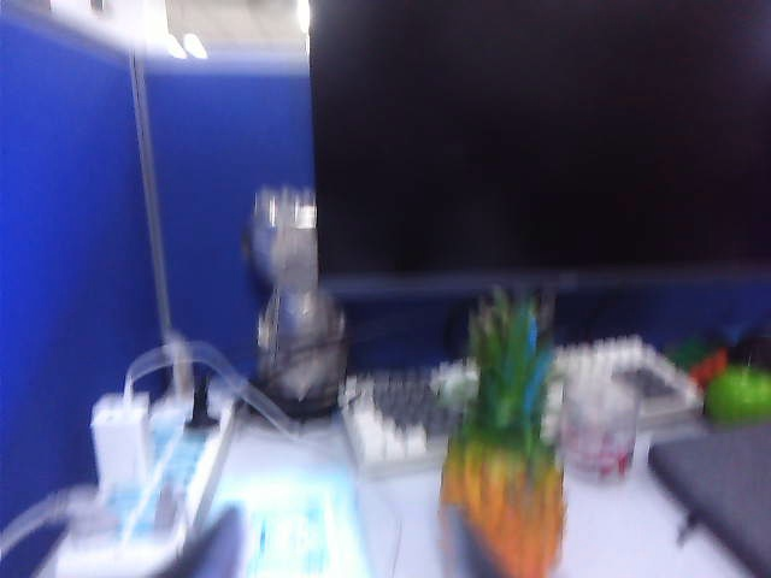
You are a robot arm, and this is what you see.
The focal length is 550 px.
Give the horizontal offset in the image from the fingertips to the pineapple seen at x=506, y=494. Roughly is fine. Right 9cm
how far do I still have to push forward to be even with the pineapple seen at x=506, y=494
Roughly is fine. 22cm
